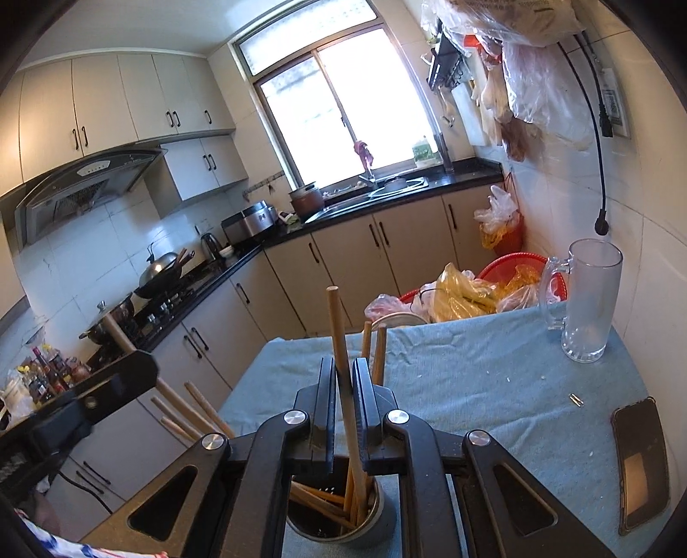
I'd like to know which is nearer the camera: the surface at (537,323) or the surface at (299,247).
The surface at (537,323), by the look of it.
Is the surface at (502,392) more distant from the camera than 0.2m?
yes
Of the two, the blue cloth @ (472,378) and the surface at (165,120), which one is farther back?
Looks like the surface at (165,120).
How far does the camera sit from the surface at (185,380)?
It's 0.94m away.
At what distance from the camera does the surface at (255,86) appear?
About 1.53m from the camera.
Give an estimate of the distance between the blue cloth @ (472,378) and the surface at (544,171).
My estimate is 0.69m.
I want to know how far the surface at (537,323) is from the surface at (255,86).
Approximately 2.31m.
